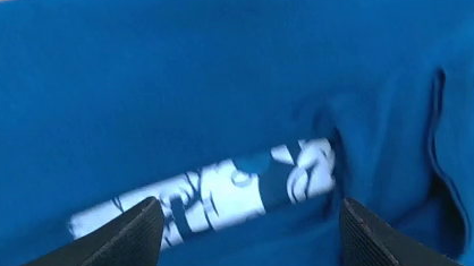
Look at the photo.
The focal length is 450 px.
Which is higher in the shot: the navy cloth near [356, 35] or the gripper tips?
The navy cloth near [356, 35].
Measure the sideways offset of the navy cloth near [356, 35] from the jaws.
4.6 centimetres right.
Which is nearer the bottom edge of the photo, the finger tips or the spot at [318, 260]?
The spot at [318, 260].
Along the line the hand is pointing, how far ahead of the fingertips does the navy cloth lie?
8.5 centimetres.
